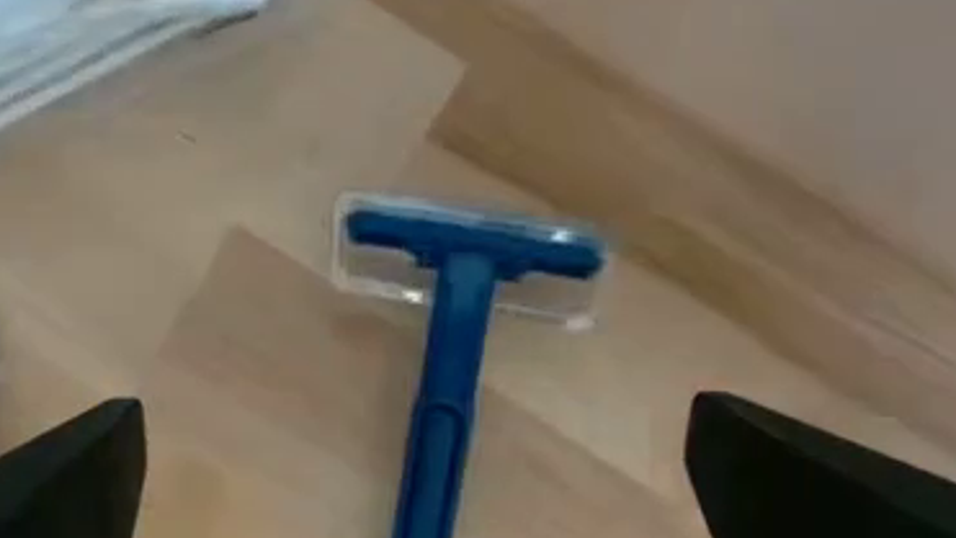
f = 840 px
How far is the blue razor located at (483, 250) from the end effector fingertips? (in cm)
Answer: 3.9 cm from the fingertips.
